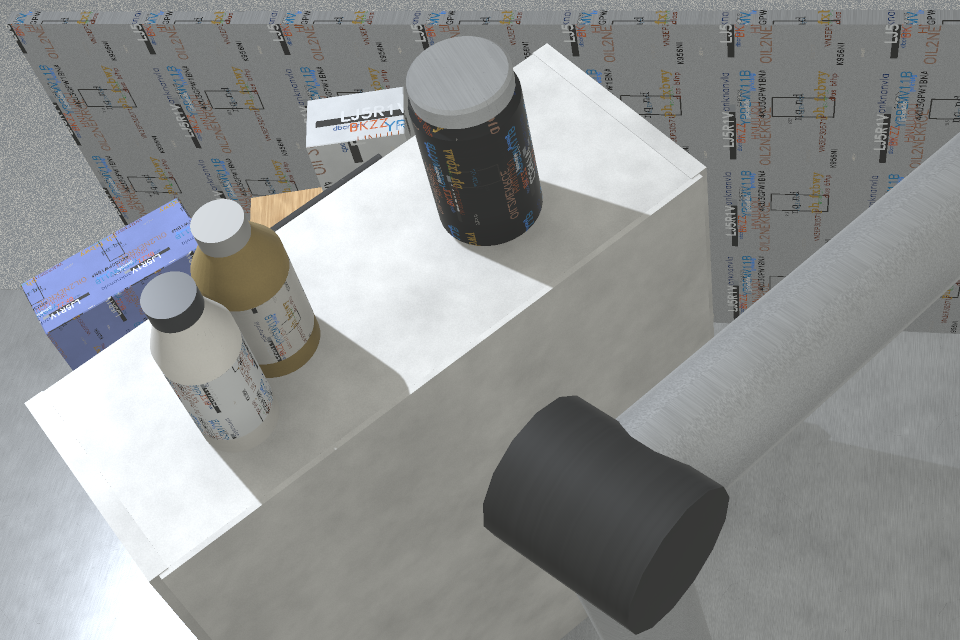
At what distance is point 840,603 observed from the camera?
117.4 cm

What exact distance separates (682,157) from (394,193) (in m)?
0.18

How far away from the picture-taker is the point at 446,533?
37.36 inches

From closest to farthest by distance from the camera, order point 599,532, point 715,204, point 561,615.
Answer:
point 599,532 → point 561,615 → point 715,204

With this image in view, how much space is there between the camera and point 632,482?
491mm

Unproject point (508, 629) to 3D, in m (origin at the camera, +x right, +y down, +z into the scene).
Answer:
(0.022, 0.244, 1.114)

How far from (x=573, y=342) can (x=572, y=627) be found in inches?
15.23

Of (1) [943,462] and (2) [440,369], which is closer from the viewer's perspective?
(2) [440,369]

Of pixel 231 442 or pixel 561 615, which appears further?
pixel 561 615

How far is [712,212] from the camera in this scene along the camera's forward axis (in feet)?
5.51

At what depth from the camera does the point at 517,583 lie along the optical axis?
1.07m

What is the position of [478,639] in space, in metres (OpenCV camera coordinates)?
(-0.001, 0.246, 1.089)

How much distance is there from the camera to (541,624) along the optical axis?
1149 millimetres

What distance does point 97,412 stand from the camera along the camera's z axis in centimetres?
84.4

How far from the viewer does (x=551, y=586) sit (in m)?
1.11

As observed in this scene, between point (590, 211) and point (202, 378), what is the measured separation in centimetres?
26.6

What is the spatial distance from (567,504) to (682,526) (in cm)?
4.0
